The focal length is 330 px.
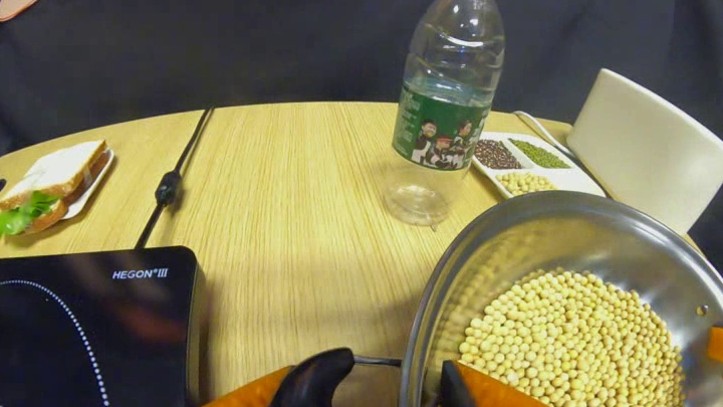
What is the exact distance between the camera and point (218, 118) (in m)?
0.387

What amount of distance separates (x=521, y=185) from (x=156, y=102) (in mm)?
513

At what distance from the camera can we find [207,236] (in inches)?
8.70

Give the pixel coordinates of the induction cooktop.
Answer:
[61, 341]

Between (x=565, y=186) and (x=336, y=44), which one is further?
(x=336, y=44)

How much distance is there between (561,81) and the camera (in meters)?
0.402

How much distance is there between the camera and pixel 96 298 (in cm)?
11.4

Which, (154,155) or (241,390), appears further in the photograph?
(154,155)

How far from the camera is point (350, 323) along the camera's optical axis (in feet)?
0.595

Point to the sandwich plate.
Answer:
(51, 185)

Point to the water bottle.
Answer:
[451, 89]

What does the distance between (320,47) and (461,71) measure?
0.300 m

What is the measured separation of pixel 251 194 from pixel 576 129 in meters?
0.441

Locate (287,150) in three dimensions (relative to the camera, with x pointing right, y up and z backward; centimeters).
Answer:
(-7.9, 6.6, -33.4)

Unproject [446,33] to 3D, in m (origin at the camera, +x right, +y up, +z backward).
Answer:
(0.048, 0.113, -0.155)

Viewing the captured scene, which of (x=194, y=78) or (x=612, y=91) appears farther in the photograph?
(x=194, y=78)

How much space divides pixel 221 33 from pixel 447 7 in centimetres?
34.6

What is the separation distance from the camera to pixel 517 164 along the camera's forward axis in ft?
1.062

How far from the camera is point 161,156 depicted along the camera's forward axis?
303 millimetres

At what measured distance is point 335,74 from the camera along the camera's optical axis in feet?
1.404

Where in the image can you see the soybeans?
(573, 351)
